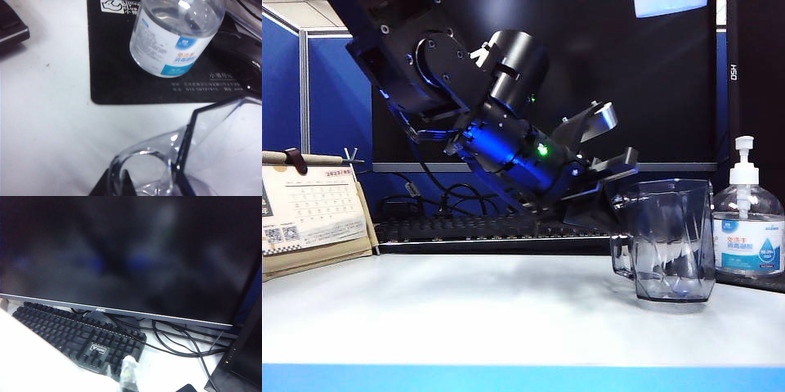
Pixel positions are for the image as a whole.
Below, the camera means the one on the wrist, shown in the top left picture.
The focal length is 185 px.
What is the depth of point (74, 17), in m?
0.25
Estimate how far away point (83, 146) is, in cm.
16.2
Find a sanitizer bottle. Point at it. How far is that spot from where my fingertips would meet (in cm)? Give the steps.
Where the fingertips would meet: pixel (116, 172), depth: about 9.5 cm
Sanitizer bottle: pixel (176, 34), depth: about 16.8 cm
Forward = object depth - fingertip depth = 16.8 - 9.5 = 7.3 cm
Right of the fingertips: about 4.7 cm
Down from the fingertips: about -9.6 cm
Distance = sqrt(forward^2 + right^2 + down^2) = sqrt(7.3^2 + 4.7^2 + (-9.6)^2) = 12.9 cm
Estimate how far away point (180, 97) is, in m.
0.21
